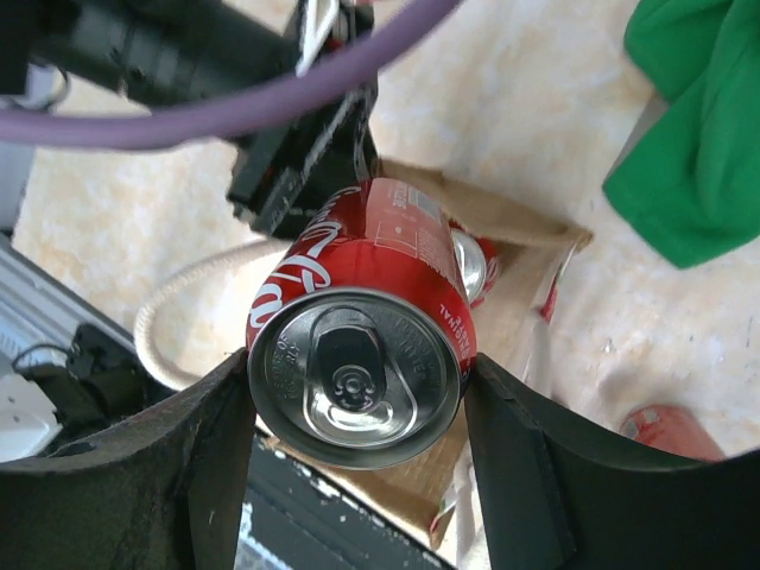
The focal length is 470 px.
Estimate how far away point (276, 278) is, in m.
0.119
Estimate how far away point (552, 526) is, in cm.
7.4
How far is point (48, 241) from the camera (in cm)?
56.8
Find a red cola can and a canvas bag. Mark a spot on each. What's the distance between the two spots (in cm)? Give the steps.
Red cola can: pixel (360, 339), depth: about 11.3 cm
Canvas bag: pixel (494, 213), depth: about 36.5 cm
Difference in the image plane: about 11.9 cm
Depth difference = 36.5 - 11.3 = 25.2 cm
Total distance = sqrt(difference in the image plane^2 + depth difference^2) = sqrt(11.9^2 + 25.2^2) = 27.9 cm
